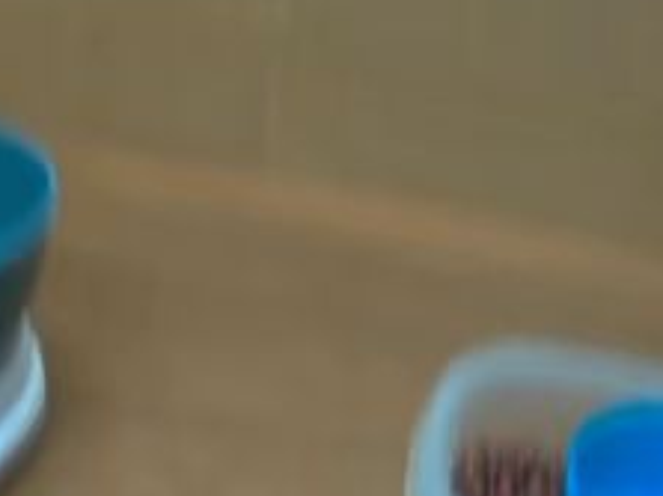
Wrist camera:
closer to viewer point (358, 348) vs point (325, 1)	Point (358, 348).
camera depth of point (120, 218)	56.0 cm.
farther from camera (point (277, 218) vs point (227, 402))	Point (277, 218).
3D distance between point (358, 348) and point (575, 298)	14.4 cm.
